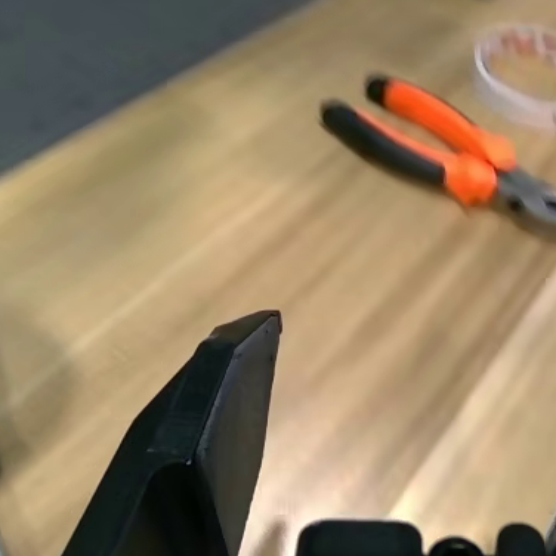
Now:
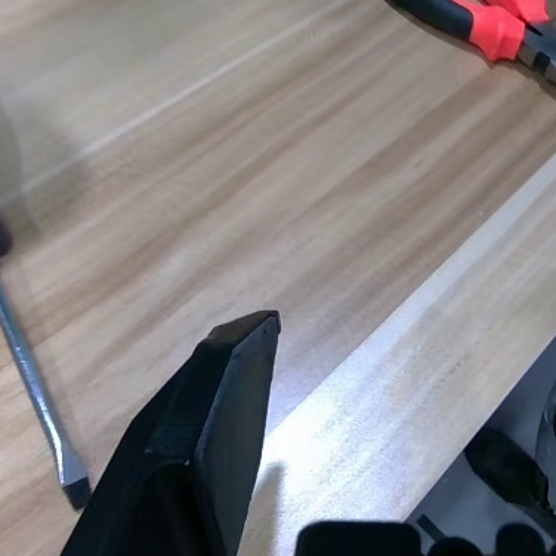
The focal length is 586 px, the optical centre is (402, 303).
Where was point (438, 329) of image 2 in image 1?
[455, 503]
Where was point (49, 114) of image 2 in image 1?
[32, 314]
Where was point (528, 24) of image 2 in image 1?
[497, 168]
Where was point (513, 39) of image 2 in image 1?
[485, 184]
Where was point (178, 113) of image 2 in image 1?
[164, 297]
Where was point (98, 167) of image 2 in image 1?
[87, 367]
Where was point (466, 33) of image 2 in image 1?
[439, 182]
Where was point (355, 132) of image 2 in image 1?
[344, 296]
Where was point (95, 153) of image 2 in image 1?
[82, 351]
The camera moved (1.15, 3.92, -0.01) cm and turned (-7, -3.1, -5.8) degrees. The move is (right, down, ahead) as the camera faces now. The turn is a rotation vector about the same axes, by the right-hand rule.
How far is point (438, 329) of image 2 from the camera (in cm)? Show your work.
Match in image 1: (455, 503)
Lens distortion: small
Without the rotation = (455, 503) rotated by (7, 3.1, 5.8) degrees = (468, 433)
Disparity in y = 433 − 329 = 104 px
Pixels from centre = 433 − 303 = 130 px
Depth = (focal length × move down − pixels from centre × move ahead) ÷ disparity = (586 × 3.92 − 130 × (-0.01)) ÷ 104 = (2297.12 − (-1.3)) ÷ 104 = 2298.42 ÷ 104 = 22.1 cm
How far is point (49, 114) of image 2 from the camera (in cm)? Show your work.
Match in image 1: (32, 314)
Lens distortion: small
Without the rotation = (32, 314) rotated by (7, 3.1, 5.8) degrees = (76, 208)
Disparity in y = 208 − 114 = 94 px
Pixels from centre = 208 − 303 = -95 px
Depth = (focal length × move down − pixels from centre × move ahead) ÷ disparity = (586 × 3.92 − (-95) × (-0.01)) ÷ 94 = (2297.12 − 0.95) ÷ 94 = 2296.17 ÷ 94 = 24.4 cm
